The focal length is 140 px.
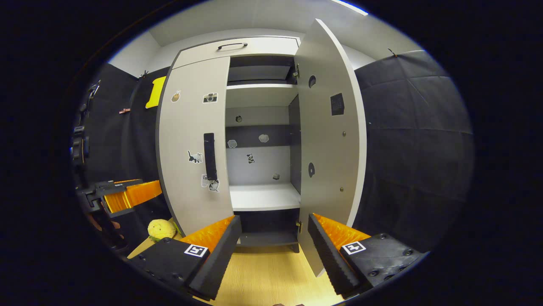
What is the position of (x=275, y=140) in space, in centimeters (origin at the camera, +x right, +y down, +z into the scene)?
(1.7, -8.2, 62.8)

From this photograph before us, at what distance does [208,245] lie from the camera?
0.080 metres

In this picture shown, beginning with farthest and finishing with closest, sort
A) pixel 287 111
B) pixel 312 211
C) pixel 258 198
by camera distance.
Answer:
pixel 287 111, pixel 258 198, pixel 312 211

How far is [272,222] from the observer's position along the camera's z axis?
21.95 inches

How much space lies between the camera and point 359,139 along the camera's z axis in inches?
5.89

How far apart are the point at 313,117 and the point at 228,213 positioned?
390mm

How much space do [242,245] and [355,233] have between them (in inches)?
18.64

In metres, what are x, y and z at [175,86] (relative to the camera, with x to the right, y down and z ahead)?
(-0.345, -0.284, 0.325)

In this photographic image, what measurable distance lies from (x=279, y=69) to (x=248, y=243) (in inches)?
32.77

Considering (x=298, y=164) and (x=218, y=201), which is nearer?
(x=218, y=201)

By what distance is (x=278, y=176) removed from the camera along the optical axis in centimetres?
64.4

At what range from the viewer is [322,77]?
0.218m

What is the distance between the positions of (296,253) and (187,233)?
18.05 inches

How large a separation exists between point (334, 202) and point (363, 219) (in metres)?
0.846

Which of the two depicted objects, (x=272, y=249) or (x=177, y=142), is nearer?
(x=177, y=142)

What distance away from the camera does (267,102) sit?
0.561 m

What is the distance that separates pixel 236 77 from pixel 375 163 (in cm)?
98.3

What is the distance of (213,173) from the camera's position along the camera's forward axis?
0.329m

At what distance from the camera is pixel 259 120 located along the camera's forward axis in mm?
616

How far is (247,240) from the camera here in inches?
16.77

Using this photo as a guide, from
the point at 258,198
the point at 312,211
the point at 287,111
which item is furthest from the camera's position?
the point at 287,111

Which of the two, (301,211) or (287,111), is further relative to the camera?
(287,111)

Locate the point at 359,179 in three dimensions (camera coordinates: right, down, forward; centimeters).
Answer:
(11.9, 3.5, 15.5)
